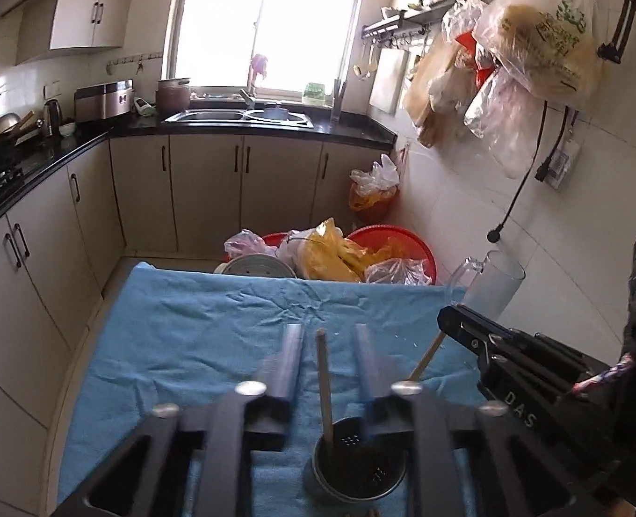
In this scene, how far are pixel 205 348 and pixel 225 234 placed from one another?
121.3 cm

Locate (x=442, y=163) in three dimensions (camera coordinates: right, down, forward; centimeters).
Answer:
(42.8, -32.8, 89.2)

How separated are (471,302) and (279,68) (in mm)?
1766

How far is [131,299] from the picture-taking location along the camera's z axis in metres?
0.399

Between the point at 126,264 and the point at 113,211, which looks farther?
the point at 126,264

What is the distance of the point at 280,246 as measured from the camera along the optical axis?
855mm

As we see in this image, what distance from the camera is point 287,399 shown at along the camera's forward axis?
0.245ft

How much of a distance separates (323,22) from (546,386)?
199.7 cm

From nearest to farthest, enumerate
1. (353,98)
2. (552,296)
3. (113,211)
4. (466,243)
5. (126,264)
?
(552,296), (466,243), (113,211), (126,264), (353,98)

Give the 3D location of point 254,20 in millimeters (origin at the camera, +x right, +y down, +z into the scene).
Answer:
(-417, -1487, 1316)

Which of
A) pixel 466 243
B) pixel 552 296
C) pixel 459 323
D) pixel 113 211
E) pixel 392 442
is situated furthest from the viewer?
pixel 113 211

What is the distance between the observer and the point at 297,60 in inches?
59.57

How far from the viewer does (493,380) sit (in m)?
0.095

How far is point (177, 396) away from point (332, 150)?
3.990 ft

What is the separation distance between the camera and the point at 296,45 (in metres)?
1.448

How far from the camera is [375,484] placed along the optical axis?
18.2 cm

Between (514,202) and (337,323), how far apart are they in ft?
1.689

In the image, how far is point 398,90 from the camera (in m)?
1.207

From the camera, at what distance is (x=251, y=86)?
1.459 meters

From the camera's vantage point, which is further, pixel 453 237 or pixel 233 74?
pixel 233 74

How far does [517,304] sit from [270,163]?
3.774 feet

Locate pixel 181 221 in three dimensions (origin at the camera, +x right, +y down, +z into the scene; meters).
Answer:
(-0.735, -0.197, 1.414)

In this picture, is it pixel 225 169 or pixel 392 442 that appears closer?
pixel 392 442
